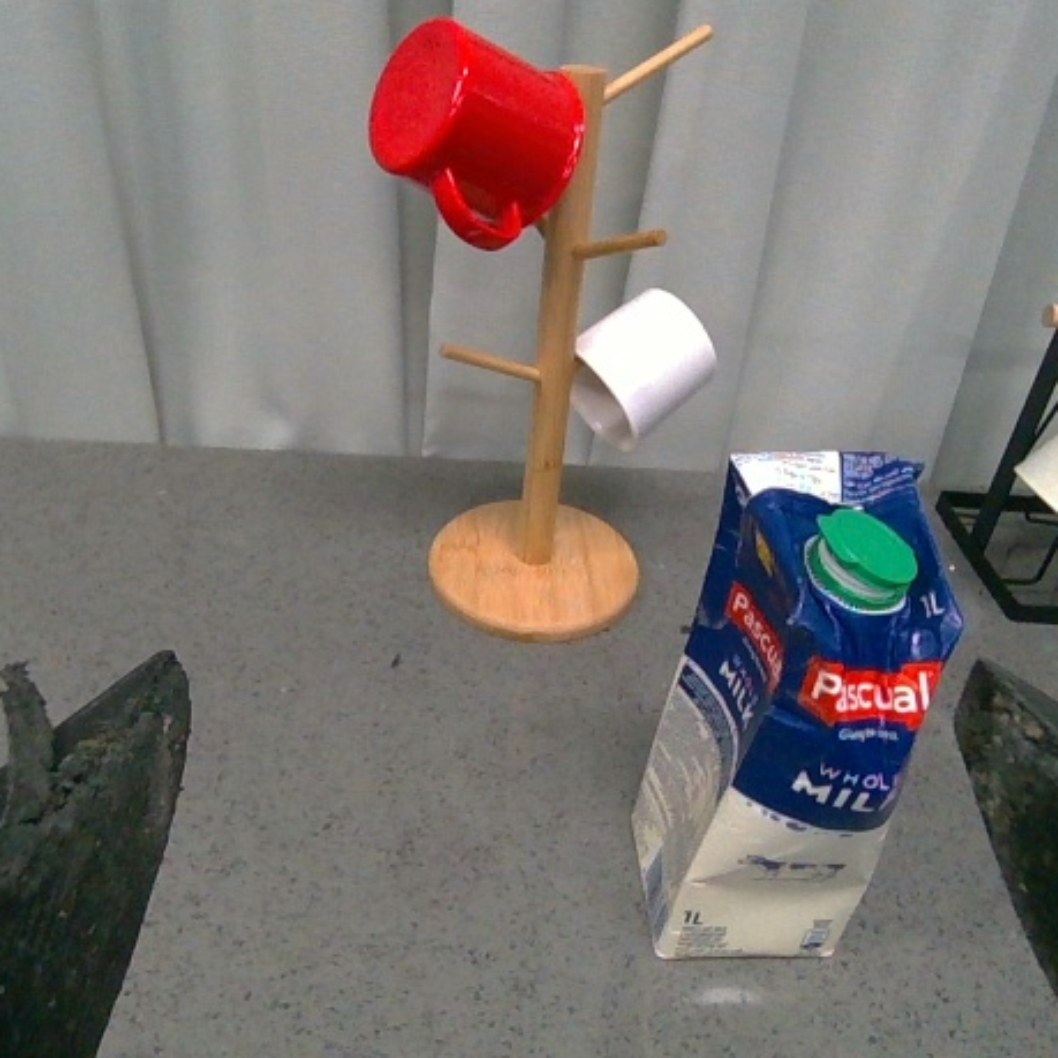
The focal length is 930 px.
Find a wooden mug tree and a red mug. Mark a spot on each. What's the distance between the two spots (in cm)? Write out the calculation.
Wooden mug tree: pixel (531, 568), depth ≈ 57.1 cm
Red mug: pixel (485, 125), depth ≈ 37.6 cm
Gap in the image plane ≈ 19.3 cm
Depth gap = 57.1 - 37.6 = 19.5 cm
Straight-line distance = sqrt(gap in the image plane^2 + depth gap^2) = sqrt(19.3^2 + 19.5^2) = 27.4 cm
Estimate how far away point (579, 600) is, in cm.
54.8
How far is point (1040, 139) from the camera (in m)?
0.599
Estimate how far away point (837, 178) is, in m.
0.588
